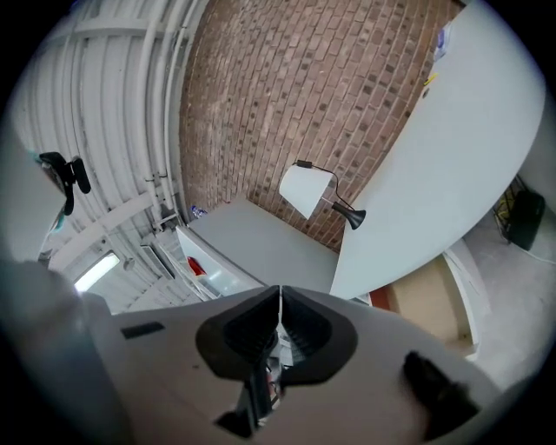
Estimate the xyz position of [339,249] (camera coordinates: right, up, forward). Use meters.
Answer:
(0.479, -0.222, 0.996)

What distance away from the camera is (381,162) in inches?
22.17

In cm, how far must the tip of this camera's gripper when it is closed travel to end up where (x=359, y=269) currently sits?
35.4

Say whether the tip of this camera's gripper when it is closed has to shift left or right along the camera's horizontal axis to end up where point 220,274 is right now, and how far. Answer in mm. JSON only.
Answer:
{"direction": "left", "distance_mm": 321}

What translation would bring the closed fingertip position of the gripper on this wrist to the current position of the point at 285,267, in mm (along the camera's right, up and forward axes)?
(39, -200, 610)

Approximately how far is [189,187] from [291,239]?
1520mm

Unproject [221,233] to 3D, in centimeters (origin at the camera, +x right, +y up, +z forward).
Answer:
(-34.7, -6.5, 73.8)

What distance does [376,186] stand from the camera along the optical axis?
1.704ft

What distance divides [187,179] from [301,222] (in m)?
1.54

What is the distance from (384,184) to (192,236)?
0.96m

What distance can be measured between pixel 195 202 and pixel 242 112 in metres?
1.35

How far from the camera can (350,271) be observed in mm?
389

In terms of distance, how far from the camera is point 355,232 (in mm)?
516

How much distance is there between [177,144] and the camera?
3.957 ft

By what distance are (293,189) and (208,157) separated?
1.07 metres

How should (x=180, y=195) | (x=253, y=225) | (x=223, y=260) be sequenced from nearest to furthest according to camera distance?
(x=223, y=260) < (x=253, y=225) < (x=180, y=195)

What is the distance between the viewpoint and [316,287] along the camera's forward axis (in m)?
0.68

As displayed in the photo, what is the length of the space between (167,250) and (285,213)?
3.922 feet

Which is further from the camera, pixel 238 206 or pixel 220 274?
pixel 238 206

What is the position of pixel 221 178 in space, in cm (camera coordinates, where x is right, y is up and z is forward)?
(-56.7, 42.4, 117.6)

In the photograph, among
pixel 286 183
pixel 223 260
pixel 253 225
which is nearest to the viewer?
pixel 286 183

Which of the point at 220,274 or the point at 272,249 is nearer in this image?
the point at 220,274

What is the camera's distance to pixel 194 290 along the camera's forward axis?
1.67 metres

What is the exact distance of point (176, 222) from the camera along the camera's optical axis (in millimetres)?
1825

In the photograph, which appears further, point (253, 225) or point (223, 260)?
point (253, 225)

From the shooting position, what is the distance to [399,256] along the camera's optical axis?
222 mm

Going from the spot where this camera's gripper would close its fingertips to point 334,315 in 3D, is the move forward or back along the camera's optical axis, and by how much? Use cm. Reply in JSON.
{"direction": "back", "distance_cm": 4.8}
